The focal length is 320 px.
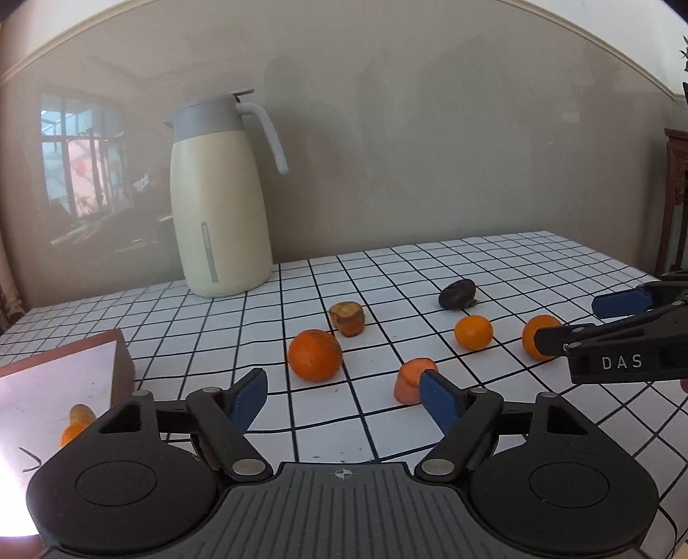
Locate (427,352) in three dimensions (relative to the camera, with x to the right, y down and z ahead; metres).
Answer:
(0.071, 0.062, 0.265)

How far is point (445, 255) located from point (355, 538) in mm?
487

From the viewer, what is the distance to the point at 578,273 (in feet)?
1.275

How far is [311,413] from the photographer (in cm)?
20.8

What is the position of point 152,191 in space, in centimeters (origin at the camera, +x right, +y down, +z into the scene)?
(-32.4, -15.3, 46.4)

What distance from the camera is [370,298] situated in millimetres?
375

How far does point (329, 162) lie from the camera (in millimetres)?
509

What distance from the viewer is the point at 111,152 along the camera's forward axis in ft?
1.383

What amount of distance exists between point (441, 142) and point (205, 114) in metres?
0.400

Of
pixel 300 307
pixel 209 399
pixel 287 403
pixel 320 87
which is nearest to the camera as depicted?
pixel 209 399

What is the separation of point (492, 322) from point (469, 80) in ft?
1.566

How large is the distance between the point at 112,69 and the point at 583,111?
101.8 centimetres

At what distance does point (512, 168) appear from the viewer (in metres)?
0.570

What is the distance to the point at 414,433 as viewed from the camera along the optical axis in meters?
0.183

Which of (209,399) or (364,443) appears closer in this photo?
(209,399)

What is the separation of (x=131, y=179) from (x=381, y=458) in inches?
21.82

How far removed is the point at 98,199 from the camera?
442 mm

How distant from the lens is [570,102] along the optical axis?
0.540m

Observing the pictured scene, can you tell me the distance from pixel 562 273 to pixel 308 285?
368mm

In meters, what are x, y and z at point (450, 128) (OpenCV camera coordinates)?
(0.193, -0.279, 0.524)

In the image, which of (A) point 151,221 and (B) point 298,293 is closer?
(B) point 298,293

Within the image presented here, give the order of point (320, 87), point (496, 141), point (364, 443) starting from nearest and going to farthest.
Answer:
point (364, 443), point (320, 87), point (496, 141)

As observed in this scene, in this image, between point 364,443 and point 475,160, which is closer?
point 364,443
